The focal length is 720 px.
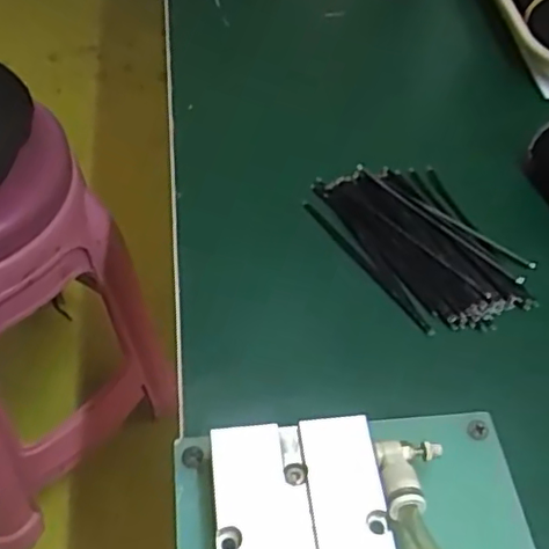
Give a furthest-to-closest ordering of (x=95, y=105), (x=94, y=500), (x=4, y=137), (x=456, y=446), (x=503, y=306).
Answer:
(x=95, y=105) → (x=94, y=500) → (x=4, y=137) → (x=503, y=306) → (x=456, y=446)

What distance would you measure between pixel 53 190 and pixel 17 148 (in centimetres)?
5.5

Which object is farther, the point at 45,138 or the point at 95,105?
the point at 95,105

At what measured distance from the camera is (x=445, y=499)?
0.795 feet

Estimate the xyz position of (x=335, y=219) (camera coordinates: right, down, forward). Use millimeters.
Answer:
(30, -27, 356)

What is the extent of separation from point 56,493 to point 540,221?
0.85m

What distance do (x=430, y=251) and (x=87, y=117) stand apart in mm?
1538

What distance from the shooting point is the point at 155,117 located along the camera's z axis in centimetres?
168.0

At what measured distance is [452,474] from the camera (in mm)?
250

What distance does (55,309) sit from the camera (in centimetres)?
123.4

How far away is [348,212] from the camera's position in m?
0.36

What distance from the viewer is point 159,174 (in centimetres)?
168.5

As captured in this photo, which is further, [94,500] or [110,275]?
[94,500]

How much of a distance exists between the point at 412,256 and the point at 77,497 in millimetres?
881

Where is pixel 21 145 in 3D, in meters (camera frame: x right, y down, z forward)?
(-0.257, -0.131, 0.735)

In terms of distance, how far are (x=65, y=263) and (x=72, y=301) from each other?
19.31 inches

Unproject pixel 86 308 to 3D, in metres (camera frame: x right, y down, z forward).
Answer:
(-0.324, 0.059, 1.237)

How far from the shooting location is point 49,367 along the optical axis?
1228 mm

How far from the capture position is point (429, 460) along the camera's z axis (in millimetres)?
249

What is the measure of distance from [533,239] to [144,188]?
4.685 ft

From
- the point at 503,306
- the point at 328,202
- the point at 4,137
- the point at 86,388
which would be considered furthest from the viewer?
the point at 86,388

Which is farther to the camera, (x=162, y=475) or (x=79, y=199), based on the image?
(x=162, y=475)

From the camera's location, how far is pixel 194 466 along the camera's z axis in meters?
0.25
